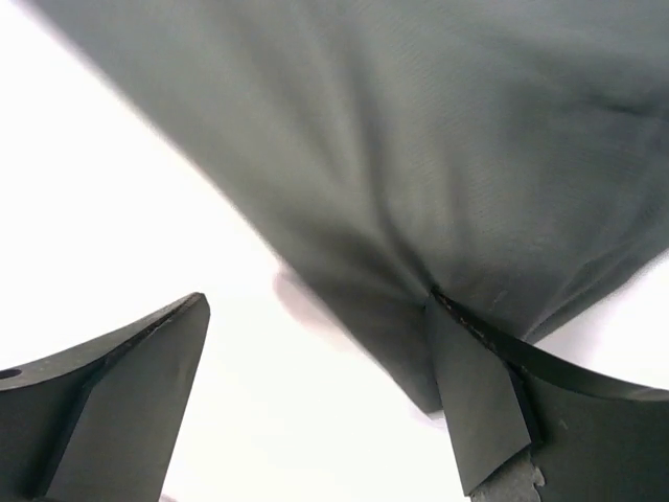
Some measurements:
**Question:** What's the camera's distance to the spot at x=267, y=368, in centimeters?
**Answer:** Approx. 20.2 centimeters.

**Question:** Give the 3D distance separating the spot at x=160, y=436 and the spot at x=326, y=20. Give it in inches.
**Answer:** Approx. 5.0 inches.

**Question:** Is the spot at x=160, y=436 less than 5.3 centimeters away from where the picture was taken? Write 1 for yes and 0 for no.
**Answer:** 0

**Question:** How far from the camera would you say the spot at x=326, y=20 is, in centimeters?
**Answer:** Approx. 12.1 centimeters.

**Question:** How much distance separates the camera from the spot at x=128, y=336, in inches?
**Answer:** Approx. 3.9 inches.

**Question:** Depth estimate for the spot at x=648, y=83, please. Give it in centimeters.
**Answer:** Approx. 9.6 centimeters.

